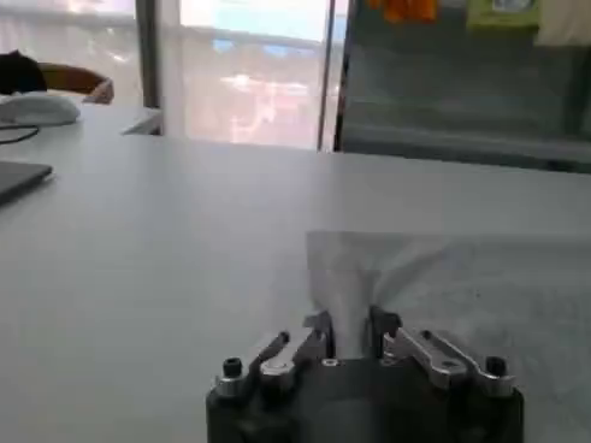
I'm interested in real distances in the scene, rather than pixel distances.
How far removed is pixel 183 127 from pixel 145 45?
13.24 inches

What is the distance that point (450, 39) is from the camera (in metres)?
1.35

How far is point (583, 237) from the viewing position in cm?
36.1

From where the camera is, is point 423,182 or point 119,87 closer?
point 423,182

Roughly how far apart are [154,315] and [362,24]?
1363 mm

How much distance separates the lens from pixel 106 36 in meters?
1.63

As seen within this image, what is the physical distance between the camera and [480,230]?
0.36 m

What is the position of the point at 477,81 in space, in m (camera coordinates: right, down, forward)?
(0.667, -0.515, 1.407)

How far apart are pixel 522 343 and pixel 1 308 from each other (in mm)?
289

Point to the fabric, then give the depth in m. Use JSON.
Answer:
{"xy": [519, 313], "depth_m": 0.240}

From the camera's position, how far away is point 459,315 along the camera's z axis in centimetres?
23.6

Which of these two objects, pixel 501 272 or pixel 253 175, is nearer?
pixel 501 272

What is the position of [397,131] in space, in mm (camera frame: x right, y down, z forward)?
(290, -253, 1105)

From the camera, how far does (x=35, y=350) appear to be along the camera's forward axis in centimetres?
20.0

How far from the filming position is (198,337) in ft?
0.70

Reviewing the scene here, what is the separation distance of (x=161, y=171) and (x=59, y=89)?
1.42 meters

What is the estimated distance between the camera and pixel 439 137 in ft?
3.64

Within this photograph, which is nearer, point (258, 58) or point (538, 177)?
point (538, 177)
